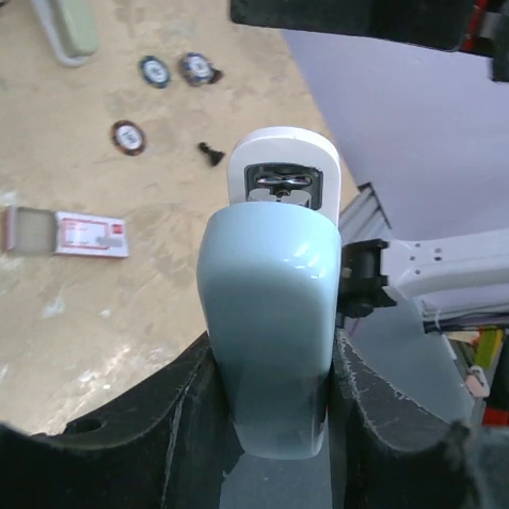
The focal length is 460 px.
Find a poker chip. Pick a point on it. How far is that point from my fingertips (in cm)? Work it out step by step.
Where the fingertips would meet: pixel (279, 332), depth: about 14.8 cm
Poker chip: pixel (128, 138), depth: about 49.5 cm
Forward = object depth - fingertip depth = 49.5 - 14.8 = 34.7 cm
Right of the fingertips: about -18.2 cm
Down from the fingertips: about -15.3 cm
Straight-line distance = sqrt(forward^2 + right^2 + down^2) = sqrt(34.7^2 + (-18.2)^2 + (-15.3)^2) = 42.1 cm
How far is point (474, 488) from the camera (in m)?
0.031
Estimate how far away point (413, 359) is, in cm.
85.2
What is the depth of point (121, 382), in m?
0.437
